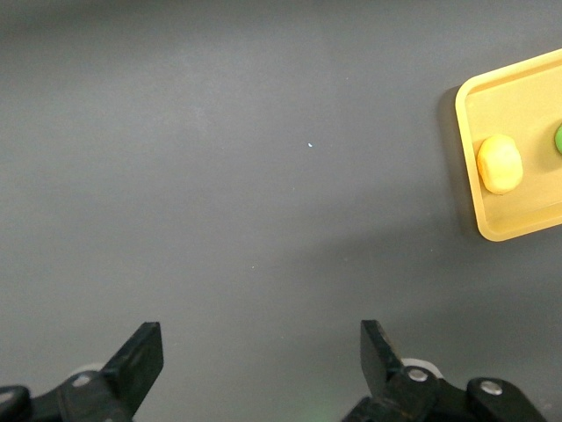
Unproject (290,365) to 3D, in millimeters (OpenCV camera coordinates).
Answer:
(12, 281, 633)

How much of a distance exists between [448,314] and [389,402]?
604 millimetres

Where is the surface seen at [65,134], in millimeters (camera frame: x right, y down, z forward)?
(-347, -127, 536)

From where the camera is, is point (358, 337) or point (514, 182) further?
point (358, 337)

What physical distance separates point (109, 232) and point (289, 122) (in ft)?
1.157

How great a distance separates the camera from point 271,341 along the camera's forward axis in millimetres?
622

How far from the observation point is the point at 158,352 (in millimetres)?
146

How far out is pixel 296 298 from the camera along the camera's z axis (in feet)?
1.978

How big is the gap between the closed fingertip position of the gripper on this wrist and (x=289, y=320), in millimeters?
467

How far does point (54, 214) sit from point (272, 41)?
1.486ft

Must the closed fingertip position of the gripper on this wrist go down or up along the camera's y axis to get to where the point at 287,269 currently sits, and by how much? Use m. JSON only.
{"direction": "down", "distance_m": 0.032}

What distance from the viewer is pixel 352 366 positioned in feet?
2.082

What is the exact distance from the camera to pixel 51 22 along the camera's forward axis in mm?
500

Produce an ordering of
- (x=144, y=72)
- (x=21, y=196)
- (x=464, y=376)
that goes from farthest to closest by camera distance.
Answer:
(x=464, y=376) → (x=21, y=196) → (x=144, y=72)

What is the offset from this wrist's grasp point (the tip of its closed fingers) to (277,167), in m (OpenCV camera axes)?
(0.000, -0.139, 0.386)

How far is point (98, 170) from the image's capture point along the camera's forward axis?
54.9 cm

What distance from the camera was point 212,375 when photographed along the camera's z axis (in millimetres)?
637

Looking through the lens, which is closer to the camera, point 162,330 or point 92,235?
point 92,235

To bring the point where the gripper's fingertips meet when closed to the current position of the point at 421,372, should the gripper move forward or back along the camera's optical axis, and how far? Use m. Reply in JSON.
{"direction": "back", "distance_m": 0.059}

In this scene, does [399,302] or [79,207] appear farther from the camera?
[399,302]

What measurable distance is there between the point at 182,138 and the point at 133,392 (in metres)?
0.468

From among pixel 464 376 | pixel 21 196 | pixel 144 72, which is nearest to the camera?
pixel 144 72

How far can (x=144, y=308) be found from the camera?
0.605 metres

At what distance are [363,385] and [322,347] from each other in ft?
0.376

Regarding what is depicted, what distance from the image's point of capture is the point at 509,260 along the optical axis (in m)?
0.591

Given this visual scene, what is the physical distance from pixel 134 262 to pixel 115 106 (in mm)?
257

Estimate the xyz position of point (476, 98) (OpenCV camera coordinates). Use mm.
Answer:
(299, -180, 525)
